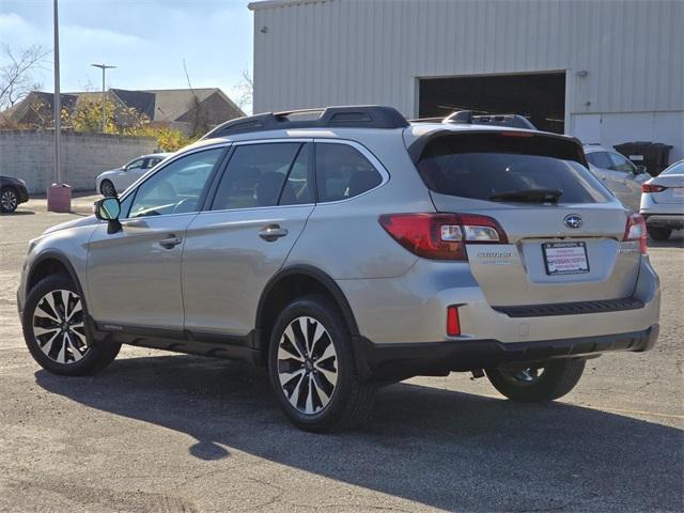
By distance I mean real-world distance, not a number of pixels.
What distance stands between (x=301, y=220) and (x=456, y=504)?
6.43 ft

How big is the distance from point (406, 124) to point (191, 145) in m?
1.75

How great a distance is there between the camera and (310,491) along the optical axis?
4.51m

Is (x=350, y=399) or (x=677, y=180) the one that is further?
(x=677, y=180)

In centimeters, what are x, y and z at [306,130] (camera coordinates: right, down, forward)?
(-22, -78, 600)

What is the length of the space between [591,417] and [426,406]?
1029mm

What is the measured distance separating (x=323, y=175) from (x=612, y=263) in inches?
68.0

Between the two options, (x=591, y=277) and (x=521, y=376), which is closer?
(x=591, y=277)

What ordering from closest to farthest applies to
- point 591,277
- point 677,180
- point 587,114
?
point 591,277, point 677,180, point 587,114

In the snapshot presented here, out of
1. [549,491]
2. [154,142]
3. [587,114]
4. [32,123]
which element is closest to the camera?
[549,491]

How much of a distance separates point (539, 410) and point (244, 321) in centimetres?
196

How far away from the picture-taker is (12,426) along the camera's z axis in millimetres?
5660

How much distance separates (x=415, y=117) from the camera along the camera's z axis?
3120 cm

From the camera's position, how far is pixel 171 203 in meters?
6.61

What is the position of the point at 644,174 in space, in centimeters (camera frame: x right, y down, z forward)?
(611, -165, 1961)

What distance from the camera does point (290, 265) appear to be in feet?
18.1

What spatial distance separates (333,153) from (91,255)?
2.23 m

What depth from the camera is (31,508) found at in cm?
427

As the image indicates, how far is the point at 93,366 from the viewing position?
718 cm

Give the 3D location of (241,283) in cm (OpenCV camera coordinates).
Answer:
(-61, 16, 586)

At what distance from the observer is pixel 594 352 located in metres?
5.25

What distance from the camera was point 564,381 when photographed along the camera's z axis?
6242 mm

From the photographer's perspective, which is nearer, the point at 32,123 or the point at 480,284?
the point at 480,284
